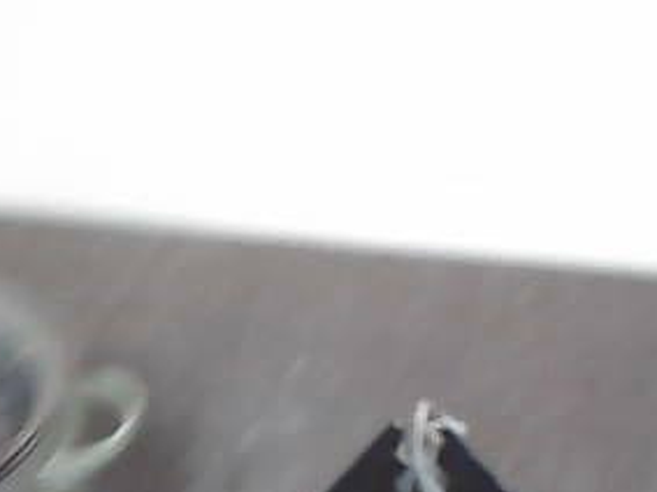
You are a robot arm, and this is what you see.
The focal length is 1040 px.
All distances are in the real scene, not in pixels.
Point (312, 186) and point (435, 481) are 32.9 inches apart.
The Euclidean distance from point (270, 42) to point (268, 226) measures 6.9 inches.
The direct distance between point (198, 349) and point (98, 172) works out to 9.4 inches.
Relative to the camera, point (45, 481) sits at a depth of 21.0 inches.
Looking through the camera, point (198, 349) is about 32.0 inches away.
The distance from the camera to point (268, 226) is 38.1 inches.
Comparing how far point (435, 481) and point (312, 186) are from the camera, the nearer is point (435, 481).
Relative to the camera, point (98, 172) sits at a depth of 38.1 inches.
